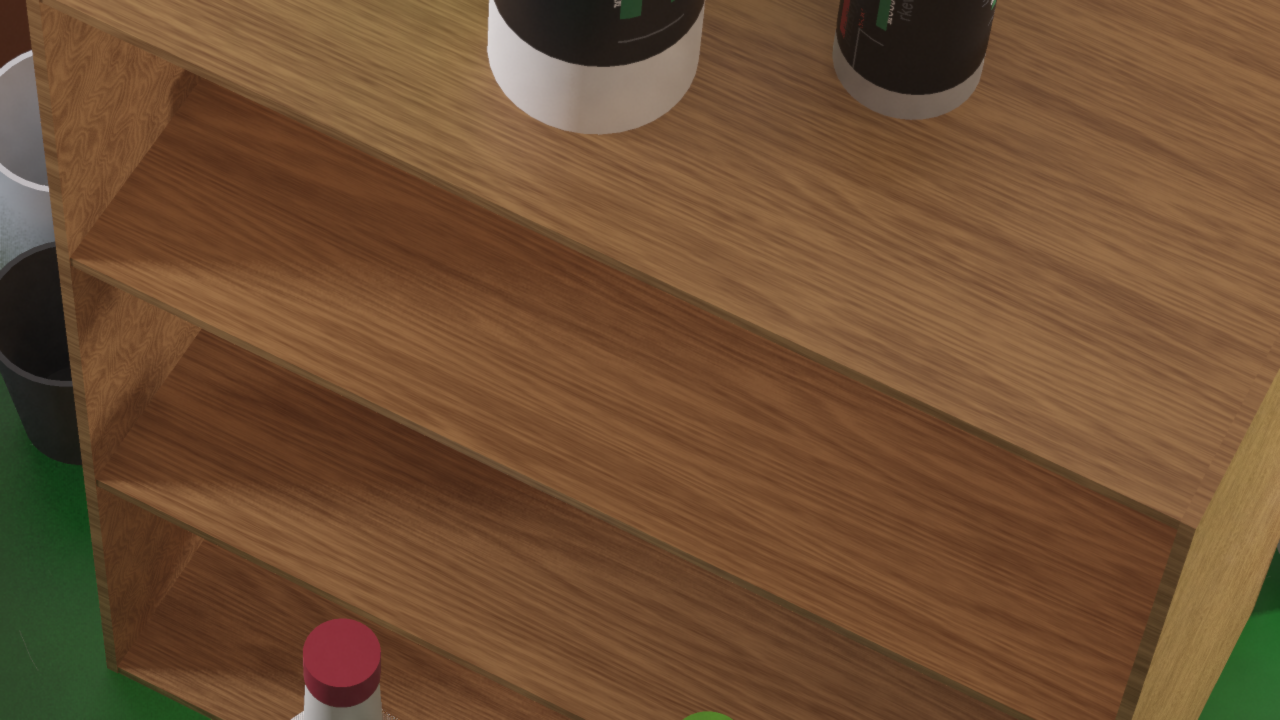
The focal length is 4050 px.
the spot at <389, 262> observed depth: 5.3 ft.
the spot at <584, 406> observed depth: 5.2 ft.
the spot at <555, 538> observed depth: 5.7 ft.
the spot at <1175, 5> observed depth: 4.9 ft.
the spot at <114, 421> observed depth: 5.7 ft.
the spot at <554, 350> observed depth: 5.2 ft.
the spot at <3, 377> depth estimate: 6.2 ft.
